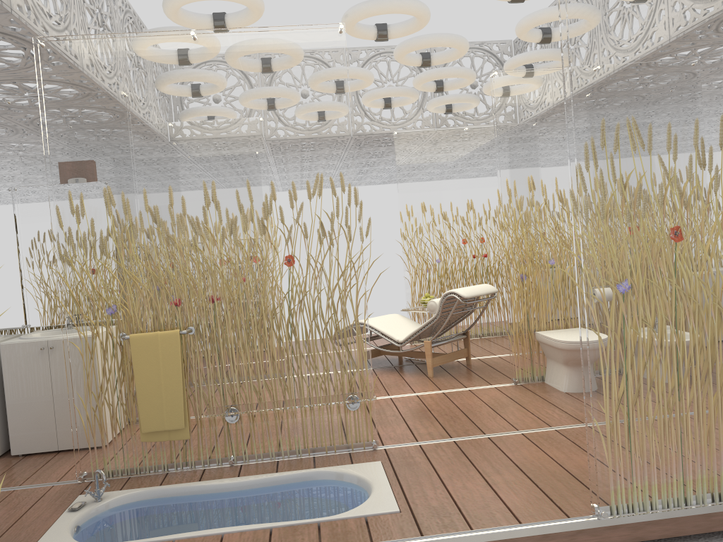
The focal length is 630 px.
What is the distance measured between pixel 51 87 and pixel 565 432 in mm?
3703

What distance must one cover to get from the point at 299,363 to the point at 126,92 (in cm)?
189

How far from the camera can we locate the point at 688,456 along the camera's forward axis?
2729 millimetres

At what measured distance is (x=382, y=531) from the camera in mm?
2770

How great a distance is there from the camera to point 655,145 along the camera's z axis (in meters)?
2.67

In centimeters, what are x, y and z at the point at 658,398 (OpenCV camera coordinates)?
(128, 55, 271)

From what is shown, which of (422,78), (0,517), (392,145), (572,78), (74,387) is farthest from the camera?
(392,145)

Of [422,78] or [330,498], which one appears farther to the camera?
[422,78]

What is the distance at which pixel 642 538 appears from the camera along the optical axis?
274 cm

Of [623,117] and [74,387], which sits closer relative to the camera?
[623,117]

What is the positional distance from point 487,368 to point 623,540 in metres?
3.27

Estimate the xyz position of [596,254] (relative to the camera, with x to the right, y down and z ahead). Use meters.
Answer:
(1.00, -0.07, 2.66)

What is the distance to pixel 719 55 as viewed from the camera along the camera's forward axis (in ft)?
8.80

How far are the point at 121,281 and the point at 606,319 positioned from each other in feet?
8.72

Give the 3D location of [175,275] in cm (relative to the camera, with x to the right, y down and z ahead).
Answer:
(-110, 3, 371)

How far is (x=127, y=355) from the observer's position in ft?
12.1

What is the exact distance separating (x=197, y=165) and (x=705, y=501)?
123 inches

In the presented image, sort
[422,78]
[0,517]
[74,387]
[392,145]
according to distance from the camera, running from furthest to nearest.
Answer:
[392,145] > [422,78] > [74,387] > [0,517]

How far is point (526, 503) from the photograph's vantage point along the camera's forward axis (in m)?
2.94

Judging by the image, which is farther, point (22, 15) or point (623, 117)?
point (22, 15)

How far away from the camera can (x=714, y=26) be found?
2675mm

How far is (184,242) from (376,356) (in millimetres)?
3290

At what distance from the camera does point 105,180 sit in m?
3.65
